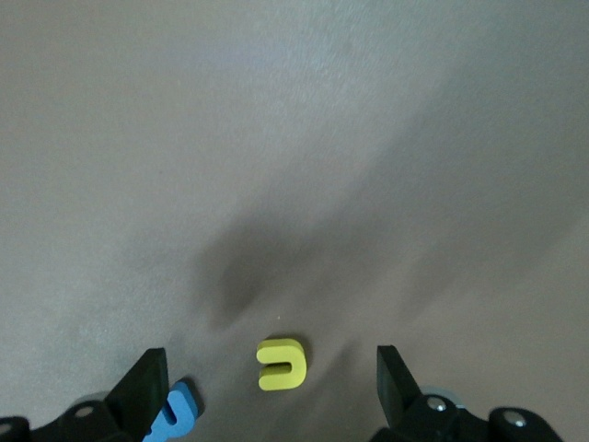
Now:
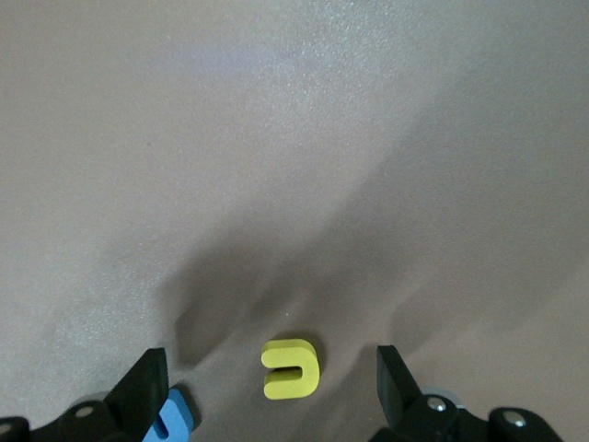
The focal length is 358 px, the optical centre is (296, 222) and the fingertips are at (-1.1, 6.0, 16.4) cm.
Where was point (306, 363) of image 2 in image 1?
[295, 359]
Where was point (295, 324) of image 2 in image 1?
[286, 326]
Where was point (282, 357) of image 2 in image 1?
[275, 354]
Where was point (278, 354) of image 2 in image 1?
[271, 352]
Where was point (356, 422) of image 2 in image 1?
[339, 410]
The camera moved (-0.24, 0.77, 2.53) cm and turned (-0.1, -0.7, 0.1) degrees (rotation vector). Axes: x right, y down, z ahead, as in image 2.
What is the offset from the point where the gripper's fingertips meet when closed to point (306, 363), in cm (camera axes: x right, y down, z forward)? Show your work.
Match in image 1: (295, 359)
Lens distortion: small
Corrected for the turn = (295, 359) rotated by (0.1, 0.7, -0.1) degrees = (300, 358)
Parallax in x = 300 - 306 = -6 px, too small to triangulate
Depth by eye ≈ 15.1 cm
Right of the camera = (x - centre x) * depth / focal length = (306 - 296) * 15.1 / 358 = 0.4 cm
Down from the camera = (y - centre y) * depth / focal length = (363 - 222) * 15.1 / 358 = 5.9 cm
From the fingertips = (right, down, depth) - fingertips = (0.4, 5.9, 15.1) - (-1.1, 6.0, 16.4) = (1.5, -0.1, -1.3) cm
If I closed now, would that point be between the fingertips? yes
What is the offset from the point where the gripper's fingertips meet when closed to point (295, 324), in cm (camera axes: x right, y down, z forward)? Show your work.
Match in image 1: (286, 326)
Lens distortion: small
Corrected for the turn = (286, 326) rotated by (0.1, 0.7, -0.1) degrees = (291, 325)
Parallax in x = 291 - 295 = -4 px, too small to triangulate
Depth by eye ≈ 15.5 cm
Right of the camera = (x - centre x) * depth / focal length = (295 - 296) * 15.5 / 358 = 0.0 cm
Down from the camera = (y - centre y) * depth / focal length = (324 - 222) * 15.5 / 358 = 4.4 cm
From the fingertips = (right, down, depth) - fingertips = (0.0, 4.4, 15.5) - (-1.1, 6.0, 16.4) = (1.1, -1.6, -0.9) cm
If I closed now, would that point be between the fingertips? maybe
